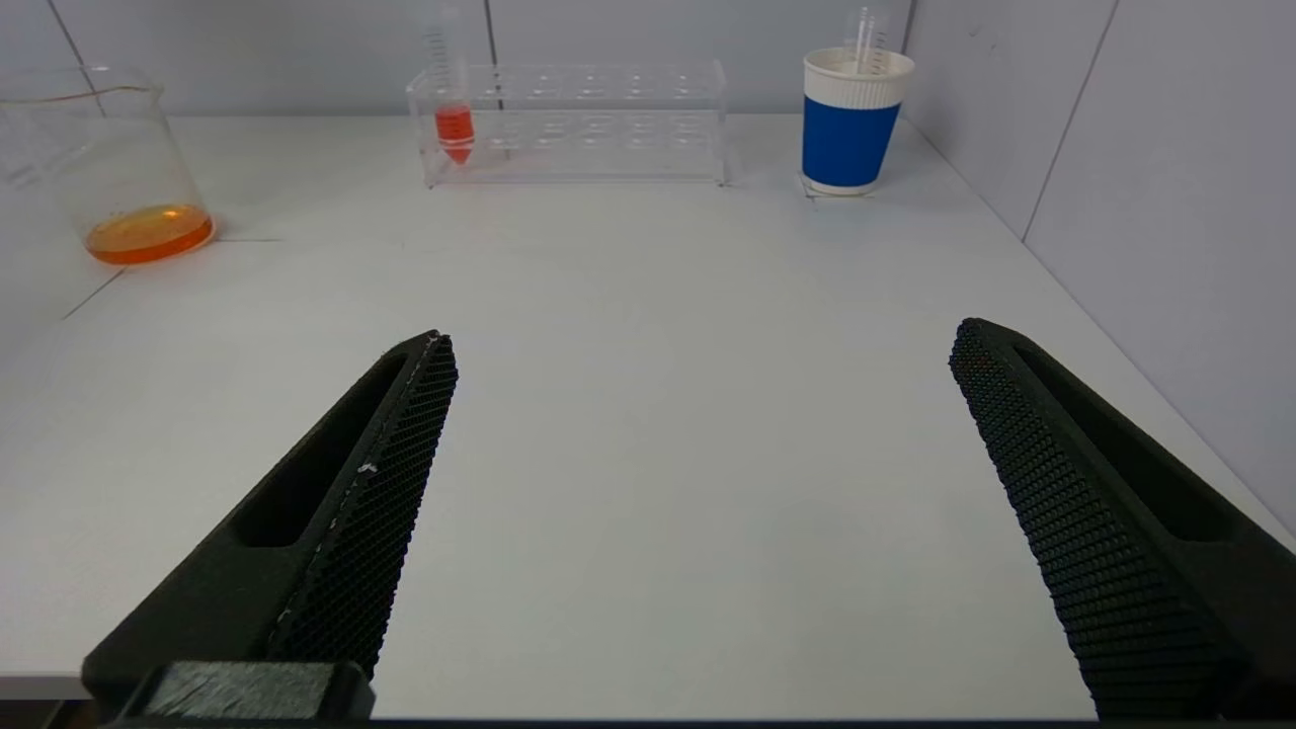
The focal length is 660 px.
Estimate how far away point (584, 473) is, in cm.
28.6
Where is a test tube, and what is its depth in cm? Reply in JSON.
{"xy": [442, 36], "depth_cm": 61.7}
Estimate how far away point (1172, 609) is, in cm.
7.1
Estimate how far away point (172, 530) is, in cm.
26.2
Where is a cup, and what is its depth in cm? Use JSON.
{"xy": [853, 99], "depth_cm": 44.9}
